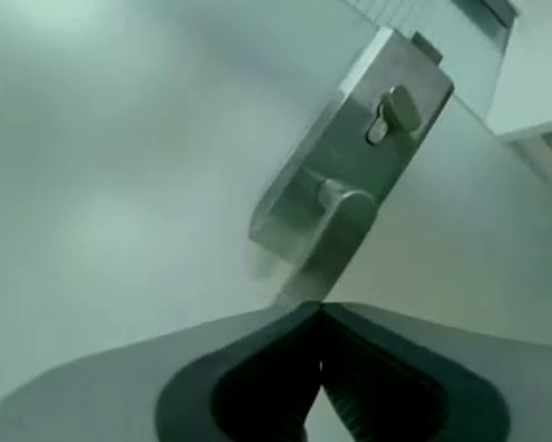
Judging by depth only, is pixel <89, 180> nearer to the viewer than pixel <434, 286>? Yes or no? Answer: yes
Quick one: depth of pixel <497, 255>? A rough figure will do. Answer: 46 centimetres
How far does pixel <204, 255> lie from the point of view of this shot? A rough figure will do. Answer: 35 centimetres
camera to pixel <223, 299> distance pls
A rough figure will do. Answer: 36 centimetres
